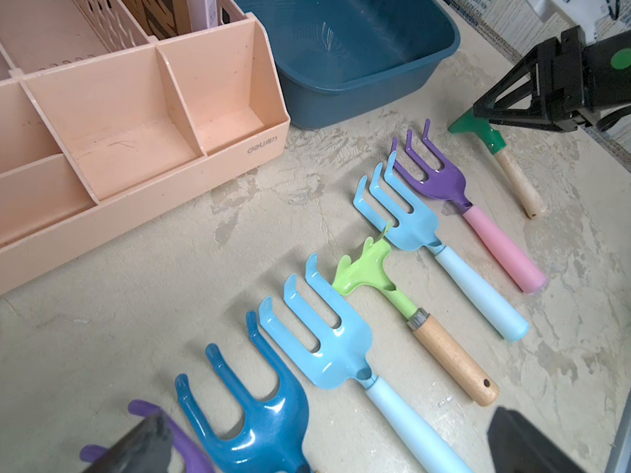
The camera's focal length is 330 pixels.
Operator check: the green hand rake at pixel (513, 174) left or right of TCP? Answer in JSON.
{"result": "right"}
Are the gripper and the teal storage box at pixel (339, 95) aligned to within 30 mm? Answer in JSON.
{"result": false}
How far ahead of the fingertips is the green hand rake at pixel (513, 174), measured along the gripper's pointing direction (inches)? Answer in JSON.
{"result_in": 13.0}
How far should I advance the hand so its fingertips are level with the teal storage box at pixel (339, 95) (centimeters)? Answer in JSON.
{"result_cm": 25.9}
